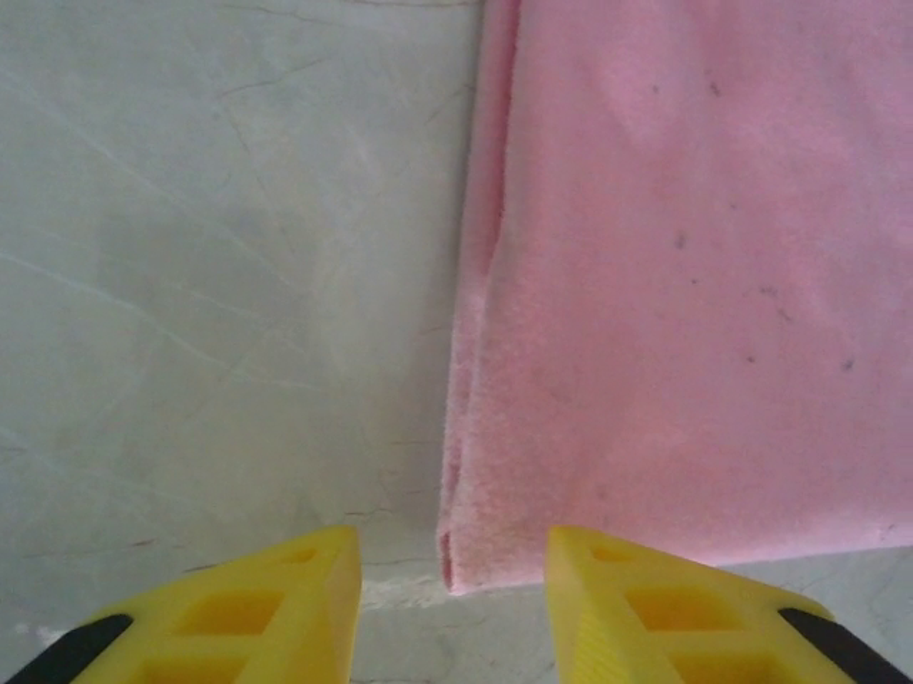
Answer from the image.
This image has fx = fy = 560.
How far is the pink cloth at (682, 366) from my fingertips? 69 mm
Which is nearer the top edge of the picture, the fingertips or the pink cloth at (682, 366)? the pink cloth at (682, 366)
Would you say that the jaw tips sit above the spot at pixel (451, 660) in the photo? yes
